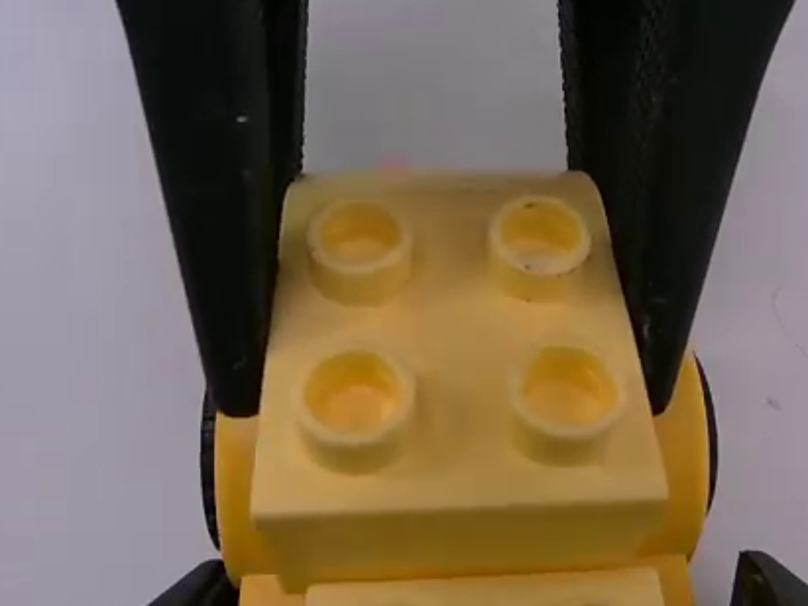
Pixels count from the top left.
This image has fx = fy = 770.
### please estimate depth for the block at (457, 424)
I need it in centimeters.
6.7 cm

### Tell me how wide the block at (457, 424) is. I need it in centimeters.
3.4 cm

